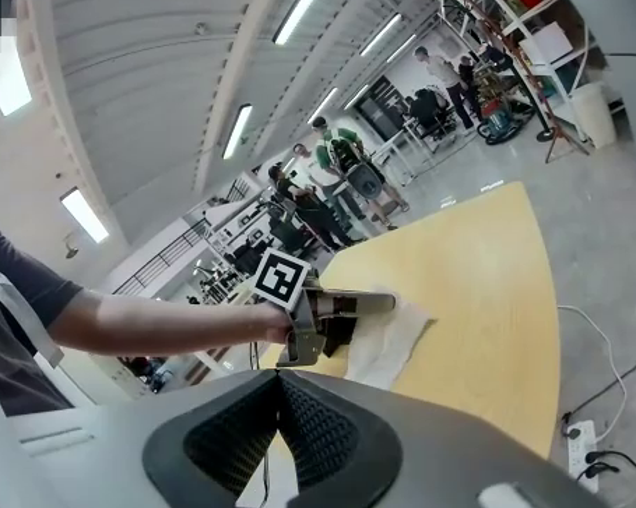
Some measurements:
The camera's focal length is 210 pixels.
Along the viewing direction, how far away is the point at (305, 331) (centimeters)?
The depth is 26.0 cm.
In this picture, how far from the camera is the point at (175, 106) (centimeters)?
It's roughly 186.6 cm from the lens.
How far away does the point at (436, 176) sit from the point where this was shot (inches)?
Maybe 114.8 in.
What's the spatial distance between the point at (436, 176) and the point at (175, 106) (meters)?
3.575 m
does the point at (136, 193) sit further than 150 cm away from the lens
Yes.
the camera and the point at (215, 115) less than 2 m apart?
No.
